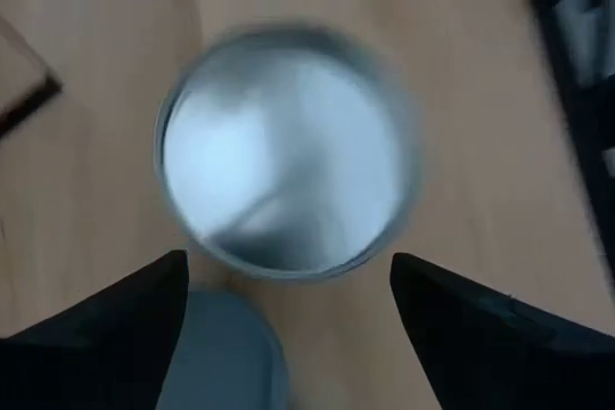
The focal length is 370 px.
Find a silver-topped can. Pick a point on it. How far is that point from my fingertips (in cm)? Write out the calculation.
Where the fingertips would meet: pixel (298, 273), depth ≈ 11.0 cm
Silver-topped can: pixel (285, 171), depth ≈ 10.1 cm
Ahead = object depth - fingertip depth = 10.1 - 11.0 = -0.9 cm
Right of the fingertips ≈ -0.4 cm
Down from the fingertips ≈ -2.9 cm
Distance = √(ahead² + right² + down²) = √((-0.9)² + (-0.4)² + (-2.9)²) = 3.1 cm
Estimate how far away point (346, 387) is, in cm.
17.6
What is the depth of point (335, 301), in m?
0.183
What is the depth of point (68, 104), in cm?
19.2
